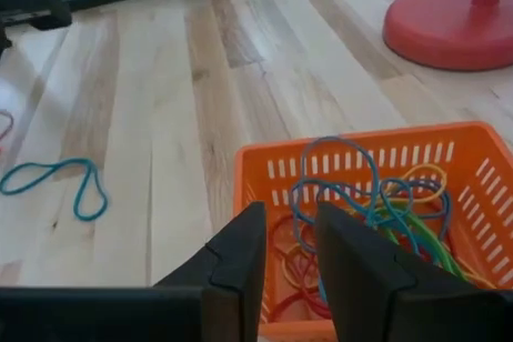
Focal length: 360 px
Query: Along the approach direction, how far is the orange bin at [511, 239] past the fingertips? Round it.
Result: 3 in
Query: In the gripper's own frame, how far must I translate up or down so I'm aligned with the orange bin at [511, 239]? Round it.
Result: down by 2 in
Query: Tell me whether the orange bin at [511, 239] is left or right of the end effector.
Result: right
